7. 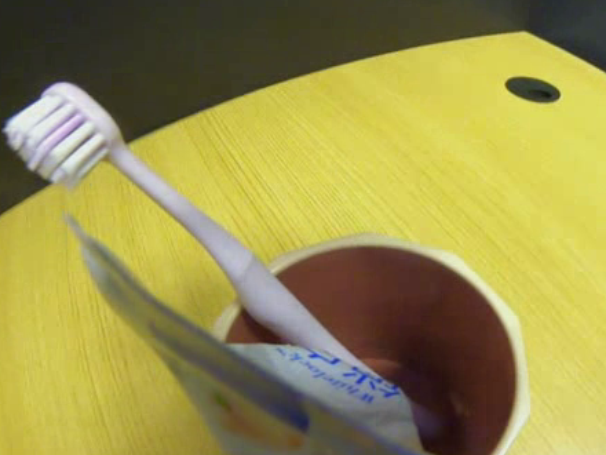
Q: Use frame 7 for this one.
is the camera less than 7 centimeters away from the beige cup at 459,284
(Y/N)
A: N.
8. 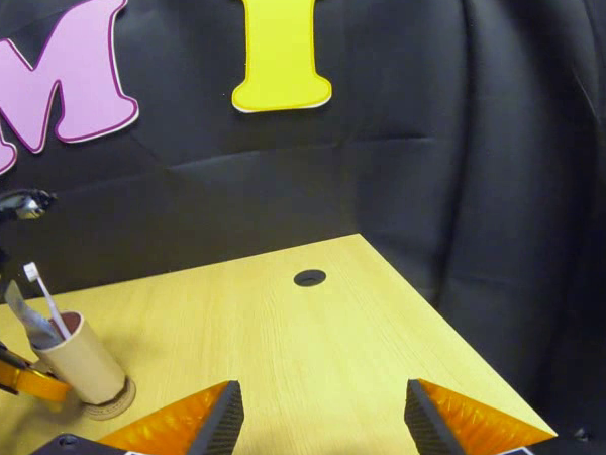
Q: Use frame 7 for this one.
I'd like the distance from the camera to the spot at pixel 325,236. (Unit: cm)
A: 26.3 centimeters.
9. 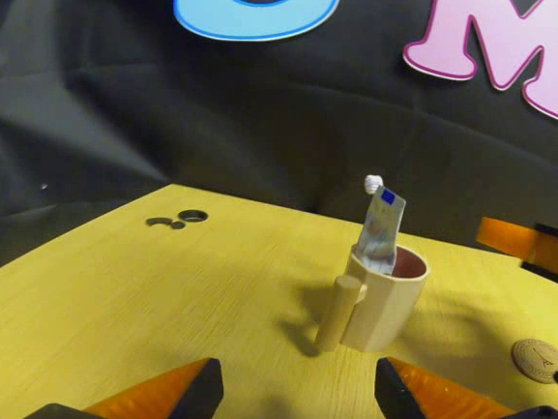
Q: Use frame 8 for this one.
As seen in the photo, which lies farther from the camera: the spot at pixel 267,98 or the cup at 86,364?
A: The spot at pixel 267,98.
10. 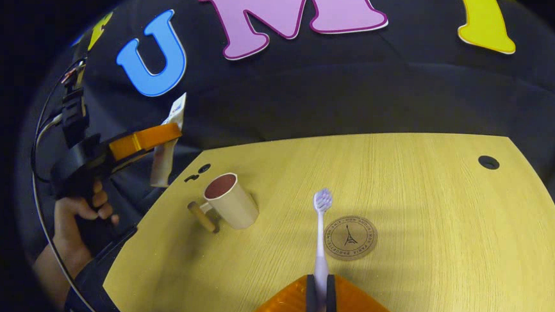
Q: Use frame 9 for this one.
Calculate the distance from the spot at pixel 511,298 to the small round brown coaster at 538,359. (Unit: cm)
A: 14.2 centimeters.
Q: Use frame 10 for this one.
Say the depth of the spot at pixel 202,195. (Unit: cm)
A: 57.6 centimeters.
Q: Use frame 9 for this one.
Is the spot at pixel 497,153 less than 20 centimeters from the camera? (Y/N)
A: N.
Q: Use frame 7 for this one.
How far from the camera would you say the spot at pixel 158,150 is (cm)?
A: 35.5 centimeters.
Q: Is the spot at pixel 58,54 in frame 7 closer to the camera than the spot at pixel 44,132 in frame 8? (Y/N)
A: Y.
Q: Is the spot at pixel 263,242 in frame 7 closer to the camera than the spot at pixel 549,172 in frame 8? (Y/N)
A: Y.
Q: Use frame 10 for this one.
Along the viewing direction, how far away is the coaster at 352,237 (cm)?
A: 29.3 centimeters.
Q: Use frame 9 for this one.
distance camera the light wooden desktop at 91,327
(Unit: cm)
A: 22.3 centimeters.
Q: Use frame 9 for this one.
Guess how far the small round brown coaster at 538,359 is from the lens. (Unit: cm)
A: 21.3 centimeters.
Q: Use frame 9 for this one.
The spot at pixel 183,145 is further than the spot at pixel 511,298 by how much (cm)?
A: 21.2 centimeters.
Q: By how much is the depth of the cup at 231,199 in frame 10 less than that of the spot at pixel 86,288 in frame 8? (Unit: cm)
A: 21.9 centimeters.
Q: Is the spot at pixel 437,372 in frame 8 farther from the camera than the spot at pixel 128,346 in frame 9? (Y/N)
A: Y.
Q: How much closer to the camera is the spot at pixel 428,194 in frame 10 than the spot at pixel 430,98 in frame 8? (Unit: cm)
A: 22.4 centimeters.
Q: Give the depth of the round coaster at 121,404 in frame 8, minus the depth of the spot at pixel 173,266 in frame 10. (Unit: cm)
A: -8.2 centimeters.
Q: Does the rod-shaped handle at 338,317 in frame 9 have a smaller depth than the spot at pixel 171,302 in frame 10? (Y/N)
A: Y.
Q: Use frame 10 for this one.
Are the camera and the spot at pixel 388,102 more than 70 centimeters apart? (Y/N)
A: N.
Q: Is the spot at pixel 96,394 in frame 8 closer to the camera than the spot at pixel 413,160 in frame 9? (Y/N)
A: Y.
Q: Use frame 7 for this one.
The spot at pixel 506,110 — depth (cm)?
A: 33.1 centimeters.
